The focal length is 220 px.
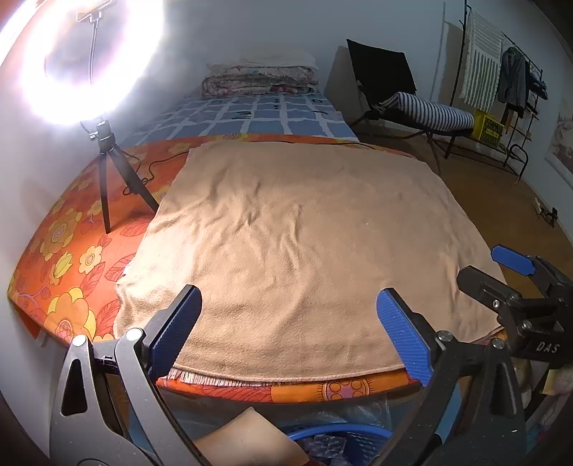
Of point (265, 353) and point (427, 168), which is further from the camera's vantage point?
point (427, 168)

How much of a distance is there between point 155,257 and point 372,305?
1.024 feet

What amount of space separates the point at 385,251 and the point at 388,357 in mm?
160

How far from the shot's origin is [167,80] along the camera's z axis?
94.2 cm

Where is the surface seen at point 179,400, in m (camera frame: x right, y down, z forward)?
(-0.127, 0.206, 0.178)

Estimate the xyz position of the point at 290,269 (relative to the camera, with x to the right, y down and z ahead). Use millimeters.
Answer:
(4, 55, 286)

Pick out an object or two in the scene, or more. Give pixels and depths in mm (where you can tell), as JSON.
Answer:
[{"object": "small tripod", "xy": [103, 173], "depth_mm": 276}, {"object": "black chair", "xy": [383, 75], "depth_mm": 1221}, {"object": "orange floral mattress", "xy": [71, 258]}, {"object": "blue plastic basket", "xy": [340, 430]}, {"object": "tan blanket", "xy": [304, 233], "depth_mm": 333}, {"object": "clothes rack", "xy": [509, 79]}]

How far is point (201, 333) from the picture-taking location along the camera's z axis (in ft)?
0.72

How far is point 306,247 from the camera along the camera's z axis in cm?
31.3

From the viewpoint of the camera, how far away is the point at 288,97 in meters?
1.15

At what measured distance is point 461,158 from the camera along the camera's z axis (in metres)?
1.50

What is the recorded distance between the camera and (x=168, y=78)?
94.9 centimetres

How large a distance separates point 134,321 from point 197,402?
0.13 meters

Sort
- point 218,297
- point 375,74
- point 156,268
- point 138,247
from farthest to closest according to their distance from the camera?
1. point 375,74
2. point 138,247
3. point 156,268
4. point 218,297

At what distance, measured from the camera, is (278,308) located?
0.811 feet

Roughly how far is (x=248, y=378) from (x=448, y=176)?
1.65m

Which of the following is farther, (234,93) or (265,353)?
(234,93)

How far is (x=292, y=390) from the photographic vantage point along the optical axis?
0.19m
